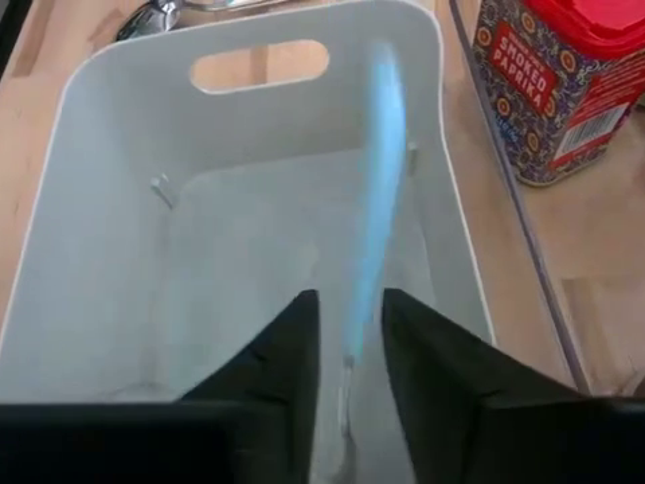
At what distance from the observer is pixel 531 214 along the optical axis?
0.202 meters

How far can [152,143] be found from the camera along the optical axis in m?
0.201

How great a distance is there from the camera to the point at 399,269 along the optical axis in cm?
19.7

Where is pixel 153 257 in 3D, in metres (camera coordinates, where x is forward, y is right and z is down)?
(0.207, -0.080, 0.007)

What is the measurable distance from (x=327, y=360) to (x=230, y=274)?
0.061 metres

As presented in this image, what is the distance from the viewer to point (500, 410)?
5.8 cm

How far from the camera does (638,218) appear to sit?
19.3 centimetres

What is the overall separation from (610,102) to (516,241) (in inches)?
2.55

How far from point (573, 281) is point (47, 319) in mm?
199

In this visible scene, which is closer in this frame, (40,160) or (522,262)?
(522,262)

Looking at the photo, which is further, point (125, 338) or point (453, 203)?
point (125, 338)

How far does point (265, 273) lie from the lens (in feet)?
0.671

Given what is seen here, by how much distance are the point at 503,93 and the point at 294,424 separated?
18.4 cm

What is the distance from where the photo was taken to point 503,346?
7.02 inches

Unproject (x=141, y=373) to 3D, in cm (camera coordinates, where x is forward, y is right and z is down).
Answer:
(17.9, -7.4, 5.4)

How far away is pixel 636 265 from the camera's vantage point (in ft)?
0.605

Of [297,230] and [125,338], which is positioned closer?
[125,338]
